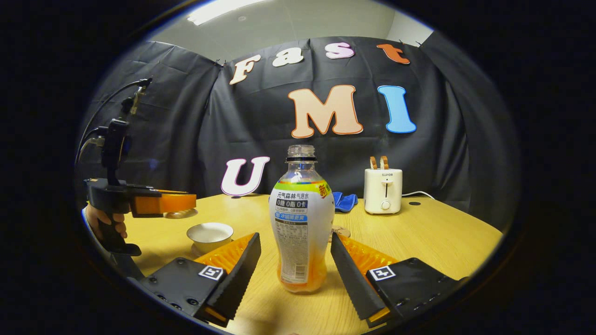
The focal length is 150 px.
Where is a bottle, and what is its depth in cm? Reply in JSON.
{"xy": [301, 199], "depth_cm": 12.3}
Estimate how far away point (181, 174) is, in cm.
82.6
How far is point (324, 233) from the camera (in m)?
0.133
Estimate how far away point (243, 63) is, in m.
0.898
